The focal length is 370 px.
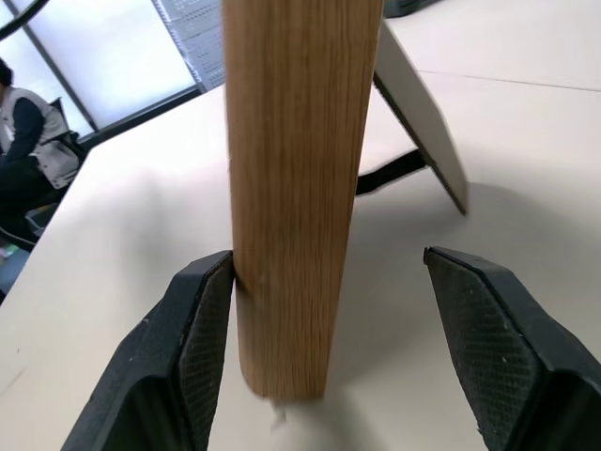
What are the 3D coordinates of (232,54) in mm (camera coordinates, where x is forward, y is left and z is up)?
(79, 14, 37)

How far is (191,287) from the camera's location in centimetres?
7.4

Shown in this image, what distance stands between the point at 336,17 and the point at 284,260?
56mm

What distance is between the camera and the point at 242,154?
8.5 cm

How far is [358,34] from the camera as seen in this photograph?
7.8cm

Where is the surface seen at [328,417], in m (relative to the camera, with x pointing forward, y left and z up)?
(0.124, -0.011, -0.065)

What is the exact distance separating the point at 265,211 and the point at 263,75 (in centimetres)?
3.0

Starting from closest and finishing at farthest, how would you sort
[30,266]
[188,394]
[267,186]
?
[188,394] → [267,186] → [30,266]

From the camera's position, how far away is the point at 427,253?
0.10m

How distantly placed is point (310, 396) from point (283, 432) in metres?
0.02

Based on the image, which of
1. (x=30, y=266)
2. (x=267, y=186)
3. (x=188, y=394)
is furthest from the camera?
(x=30, y=266)

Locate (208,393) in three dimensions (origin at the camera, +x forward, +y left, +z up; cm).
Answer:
(7.3, 1.7, -3.3)

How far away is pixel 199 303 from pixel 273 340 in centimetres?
4.2

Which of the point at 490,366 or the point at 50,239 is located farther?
the point at 50,239

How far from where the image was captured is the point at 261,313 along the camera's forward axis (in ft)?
0.33

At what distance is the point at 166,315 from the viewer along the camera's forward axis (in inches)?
2.65

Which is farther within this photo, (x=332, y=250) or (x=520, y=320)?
(x=332, y=250)

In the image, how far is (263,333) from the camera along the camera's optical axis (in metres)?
0.10

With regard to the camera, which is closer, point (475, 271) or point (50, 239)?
point (475, 271)

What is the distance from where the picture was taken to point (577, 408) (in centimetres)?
5.6

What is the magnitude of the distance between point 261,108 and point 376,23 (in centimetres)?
3.0

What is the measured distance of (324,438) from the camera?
120mm
